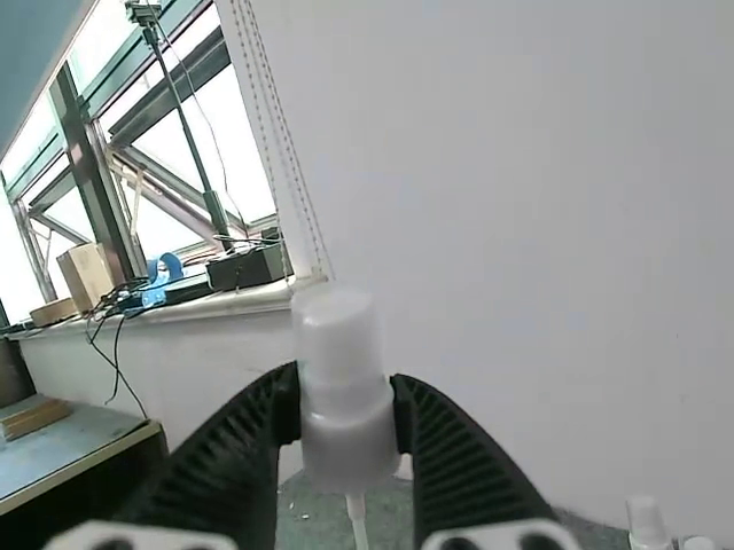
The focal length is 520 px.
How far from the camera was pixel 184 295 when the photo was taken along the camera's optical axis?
1045 millimetres

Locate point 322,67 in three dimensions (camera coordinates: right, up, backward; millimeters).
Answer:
(-62, 241, -596)

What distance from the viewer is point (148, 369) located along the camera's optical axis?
1.205 meters

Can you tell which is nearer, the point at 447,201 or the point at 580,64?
the point at 580,64

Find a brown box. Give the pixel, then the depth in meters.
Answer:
[86,276], 1.396 meters

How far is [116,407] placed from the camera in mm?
1427

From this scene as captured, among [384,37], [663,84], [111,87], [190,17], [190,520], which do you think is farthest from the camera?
[111,87]

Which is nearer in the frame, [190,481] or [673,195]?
[190,481]

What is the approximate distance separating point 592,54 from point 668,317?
22.2 cm

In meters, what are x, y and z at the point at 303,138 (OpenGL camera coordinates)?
(-0.093, 0.174, -0.650)

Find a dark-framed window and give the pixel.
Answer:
(173, 138)

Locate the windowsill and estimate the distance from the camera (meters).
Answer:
(231,300), 0.856 meters

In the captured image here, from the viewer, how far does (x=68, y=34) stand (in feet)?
3.374

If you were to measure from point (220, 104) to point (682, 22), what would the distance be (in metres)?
0.907

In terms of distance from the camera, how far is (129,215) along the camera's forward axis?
1.370 metres

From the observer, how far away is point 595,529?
1.574ft

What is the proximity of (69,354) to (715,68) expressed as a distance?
1703 mm

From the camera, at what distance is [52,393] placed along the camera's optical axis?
181.1cm

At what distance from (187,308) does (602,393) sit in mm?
753

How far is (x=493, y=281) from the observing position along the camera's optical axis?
529 mm

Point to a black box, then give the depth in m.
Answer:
(247, 269), 0.891 m
